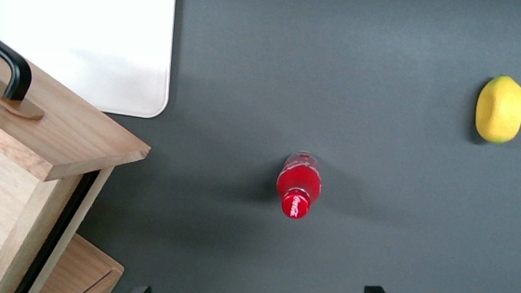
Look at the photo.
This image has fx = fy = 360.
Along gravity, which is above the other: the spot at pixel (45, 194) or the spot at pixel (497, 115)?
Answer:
The spot at pixel (45, 194)
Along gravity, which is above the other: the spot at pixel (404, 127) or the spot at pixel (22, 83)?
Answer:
The spot at pixel (22, 83)
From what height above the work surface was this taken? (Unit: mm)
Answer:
529 mm
